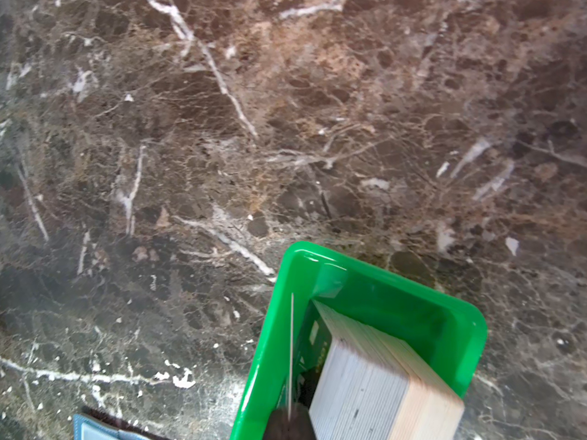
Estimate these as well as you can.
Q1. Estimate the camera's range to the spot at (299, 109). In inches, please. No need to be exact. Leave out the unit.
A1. 8

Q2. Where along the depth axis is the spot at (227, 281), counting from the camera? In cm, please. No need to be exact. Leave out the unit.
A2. 22

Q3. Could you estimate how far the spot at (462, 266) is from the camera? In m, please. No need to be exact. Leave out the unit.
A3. 0.17

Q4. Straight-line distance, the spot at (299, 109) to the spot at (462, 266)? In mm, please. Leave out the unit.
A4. 130

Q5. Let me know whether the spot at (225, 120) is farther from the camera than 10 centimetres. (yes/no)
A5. yes

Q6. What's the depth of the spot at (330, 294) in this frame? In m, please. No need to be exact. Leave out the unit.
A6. 0.18

